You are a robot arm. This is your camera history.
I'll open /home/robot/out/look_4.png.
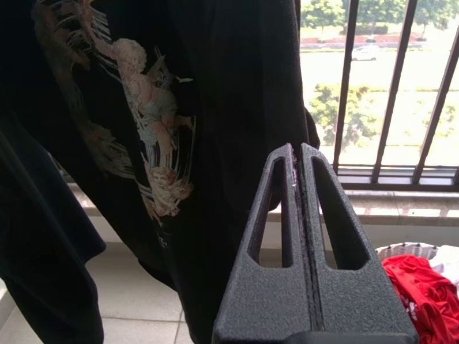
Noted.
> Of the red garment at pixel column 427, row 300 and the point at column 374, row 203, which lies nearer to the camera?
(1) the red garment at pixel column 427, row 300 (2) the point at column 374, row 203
(1)
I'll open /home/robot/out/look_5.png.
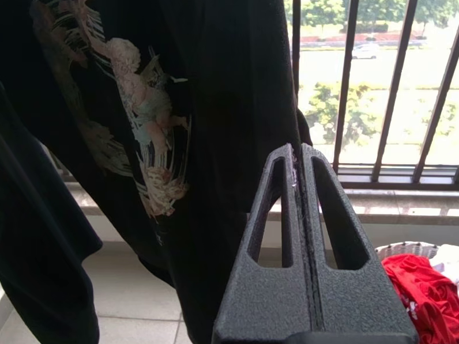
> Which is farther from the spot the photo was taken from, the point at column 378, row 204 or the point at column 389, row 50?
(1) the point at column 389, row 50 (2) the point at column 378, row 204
(2)
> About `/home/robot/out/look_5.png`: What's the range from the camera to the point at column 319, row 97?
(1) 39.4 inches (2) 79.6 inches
(1)
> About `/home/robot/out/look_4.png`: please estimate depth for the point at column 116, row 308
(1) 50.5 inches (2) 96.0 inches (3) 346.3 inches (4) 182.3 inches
(1)
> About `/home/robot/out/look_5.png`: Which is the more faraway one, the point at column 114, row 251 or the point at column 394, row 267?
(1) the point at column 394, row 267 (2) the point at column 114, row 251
(2)
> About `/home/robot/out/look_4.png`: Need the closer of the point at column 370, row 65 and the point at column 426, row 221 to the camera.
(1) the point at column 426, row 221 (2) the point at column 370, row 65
(2)
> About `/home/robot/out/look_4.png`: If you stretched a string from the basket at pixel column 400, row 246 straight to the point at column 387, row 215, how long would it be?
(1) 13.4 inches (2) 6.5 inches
(2)
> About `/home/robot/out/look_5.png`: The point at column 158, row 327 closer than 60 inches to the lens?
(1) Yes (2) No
(1)
